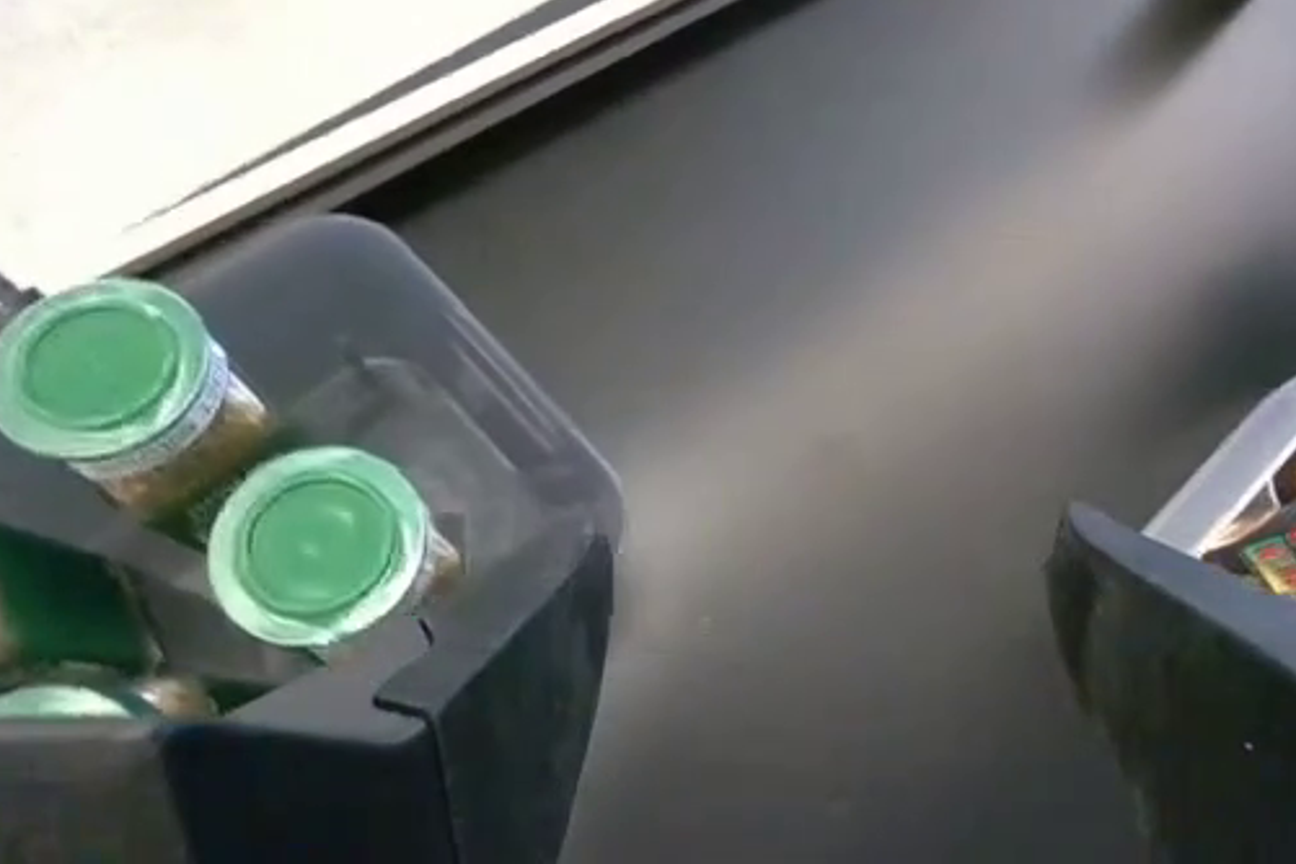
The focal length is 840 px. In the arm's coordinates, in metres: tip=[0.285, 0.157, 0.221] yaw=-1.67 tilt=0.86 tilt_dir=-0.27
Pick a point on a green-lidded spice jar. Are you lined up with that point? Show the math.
Green-lidded spice jar: at (27, 604)
Going straight down, the gripper lands at: (669, 741)
Offset right in the image ≈ -0.169 m
Offset up in the image ≈ 0.019 m
Image right, in the arm's axes = (cos(yaw), sin(yaw)) = (cos(-1.67), sin(-1.67)) = (-0.099, -0.995)
Image up, in the arm's axes = (-sin(yaw), cos(yaw)) = (0.995, -0.099)
Move = offset right × image right + offset up × image up = -0.169 × (-0.099, -0.995) + 0.019 × (0.995, -0.099) = (0.036, 0.166) m
New position = tip + move = (0.285, 0.157) + (0.036, 0.166) = (0.321, 0.323) m
Distance to move = √(0.036² + 0.166²) = 0.170 m
Lined up (within 0.02 m)? 0.170 ≥ 0.02, so no
